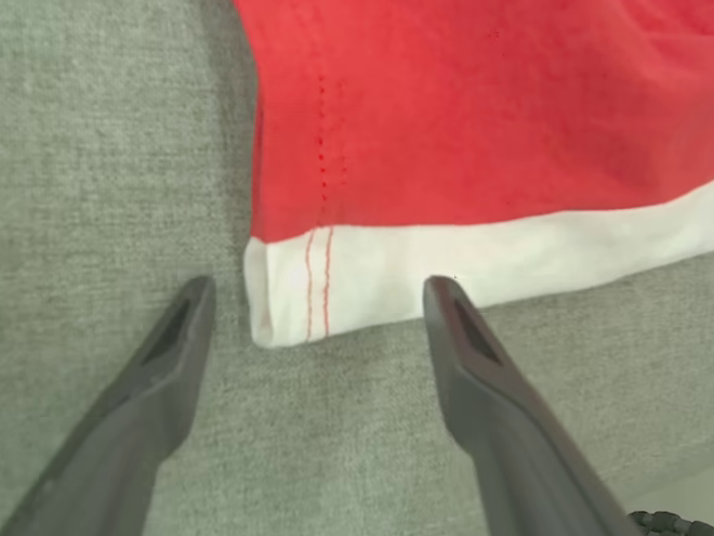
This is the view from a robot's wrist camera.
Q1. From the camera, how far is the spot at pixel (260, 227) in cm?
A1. The depth is 10 centimetres.

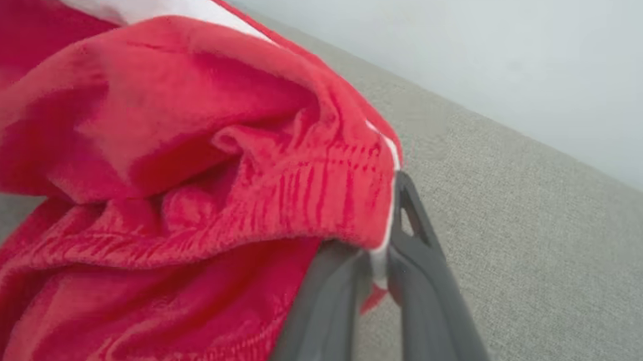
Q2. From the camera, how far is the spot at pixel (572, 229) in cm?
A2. The depth is 27 centimetres.

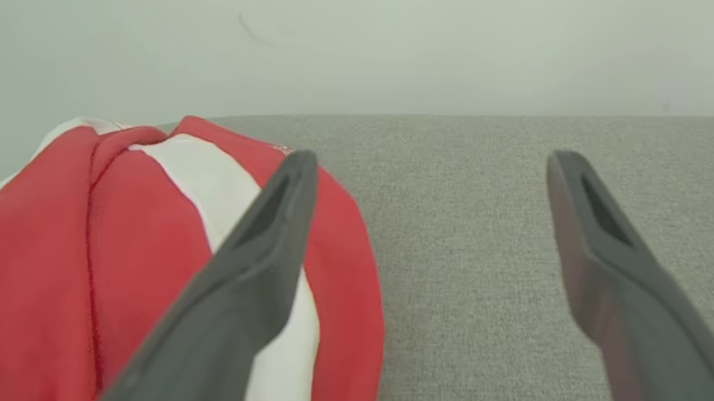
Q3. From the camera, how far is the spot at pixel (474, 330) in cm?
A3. The depth is 27 centimetres.

